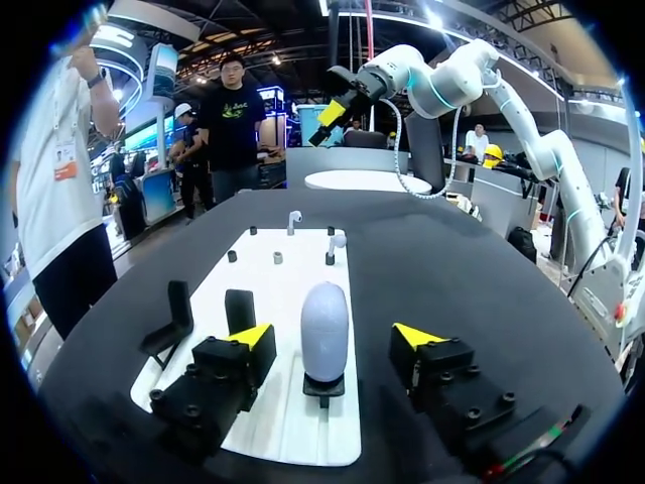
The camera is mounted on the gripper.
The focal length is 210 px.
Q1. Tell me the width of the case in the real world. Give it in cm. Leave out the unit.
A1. 2.2

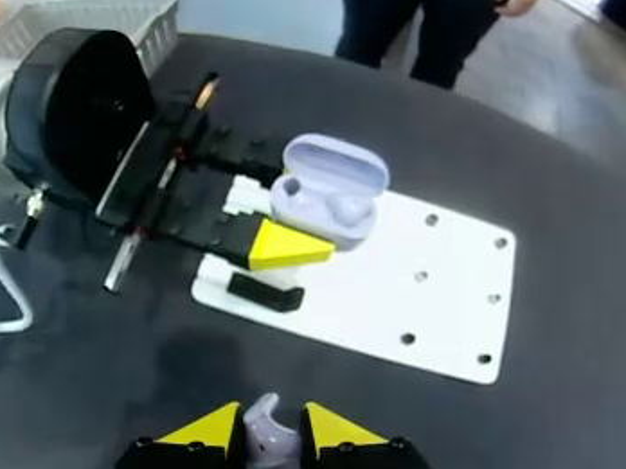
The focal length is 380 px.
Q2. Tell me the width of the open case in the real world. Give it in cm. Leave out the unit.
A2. 4.5

